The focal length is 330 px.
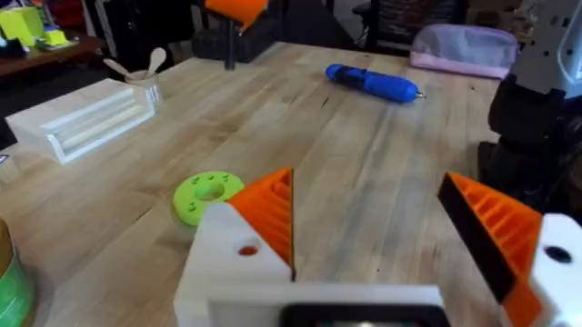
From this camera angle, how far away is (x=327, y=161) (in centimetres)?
50.0

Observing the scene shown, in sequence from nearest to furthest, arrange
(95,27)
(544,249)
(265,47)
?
(544,249)
(265,47)
(95,27)

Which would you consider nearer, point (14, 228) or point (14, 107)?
point (14, 228)

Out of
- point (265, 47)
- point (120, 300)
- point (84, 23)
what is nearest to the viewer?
point (120, 300)

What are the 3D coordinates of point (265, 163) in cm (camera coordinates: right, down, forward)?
(-3.5, -0.6, 49.5)

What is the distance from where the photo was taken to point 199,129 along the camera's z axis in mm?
576

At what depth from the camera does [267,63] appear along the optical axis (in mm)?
849

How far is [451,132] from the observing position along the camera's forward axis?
56.8cm

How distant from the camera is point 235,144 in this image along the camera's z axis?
538mm

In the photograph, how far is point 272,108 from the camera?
64.1 centimetres

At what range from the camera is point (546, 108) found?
1.111 ft

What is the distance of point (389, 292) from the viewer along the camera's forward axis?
0.086m

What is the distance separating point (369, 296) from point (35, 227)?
447 millimetres

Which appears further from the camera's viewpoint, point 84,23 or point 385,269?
point 84,23

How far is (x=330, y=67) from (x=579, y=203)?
50.7cm

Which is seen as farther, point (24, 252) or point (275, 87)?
point (275, 87)

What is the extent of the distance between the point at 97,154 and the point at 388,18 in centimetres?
162.3

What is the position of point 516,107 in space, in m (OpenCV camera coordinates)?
(0.250, -0.065, 0.363)

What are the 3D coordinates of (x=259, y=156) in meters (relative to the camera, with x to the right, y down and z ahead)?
(-0.044, -0.016, 0.509)

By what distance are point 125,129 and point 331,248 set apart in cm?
41.9

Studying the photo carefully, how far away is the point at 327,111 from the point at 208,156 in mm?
251

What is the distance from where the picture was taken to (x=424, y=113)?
0.621 meters

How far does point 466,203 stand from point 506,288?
1.60 inches
